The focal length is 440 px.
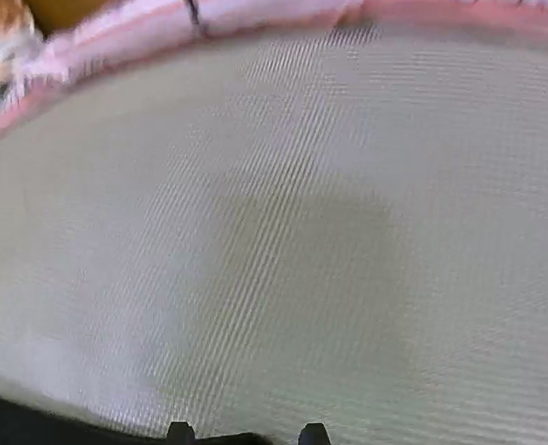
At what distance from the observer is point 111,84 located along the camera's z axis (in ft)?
1.315

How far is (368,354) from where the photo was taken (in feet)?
0.509

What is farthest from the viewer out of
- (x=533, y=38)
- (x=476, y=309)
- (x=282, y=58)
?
(x=282, y=58)

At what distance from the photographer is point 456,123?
0.204 meters

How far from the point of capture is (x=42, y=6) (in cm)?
57.0

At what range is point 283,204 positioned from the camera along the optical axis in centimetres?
21.6

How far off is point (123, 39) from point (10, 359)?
0.289m

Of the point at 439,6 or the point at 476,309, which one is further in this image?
the point at 439,6

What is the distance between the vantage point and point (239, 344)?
18.0 centimetres

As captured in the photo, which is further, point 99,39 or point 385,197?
point 99,39

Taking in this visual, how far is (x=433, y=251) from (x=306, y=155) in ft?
0.293

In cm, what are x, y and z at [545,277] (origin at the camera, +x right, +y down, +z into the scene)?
(10.5, 1.5, 14.4)

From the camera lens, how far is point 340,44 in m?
0.278

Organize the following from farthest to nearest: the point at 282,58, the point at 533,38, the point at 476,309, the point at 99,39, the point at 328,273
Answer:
the point at 99,39 > the point at 282,58 > the point at 533,38 > the point at 328,273 > the point at 476,309

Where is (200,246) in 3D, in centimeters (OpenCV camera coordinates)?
(-3.8, 1.2, 22.3)

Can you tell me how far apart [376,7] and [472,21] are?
2.39 inches

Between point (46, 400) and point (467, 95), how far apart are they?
28.7 centimetres

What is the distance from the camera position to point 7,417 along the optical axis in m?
0.180

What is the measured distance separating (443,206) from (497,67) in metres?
0.108

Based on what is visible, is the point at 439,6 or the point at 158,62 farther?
the point at 158,62

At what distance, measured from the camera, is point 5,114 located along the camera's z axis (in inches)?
19.63

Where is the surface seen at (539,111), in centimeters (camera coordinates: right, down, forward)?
(13.5, -6.5, 18.9)

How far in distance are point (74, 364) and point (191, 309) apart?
8.0 centimetres
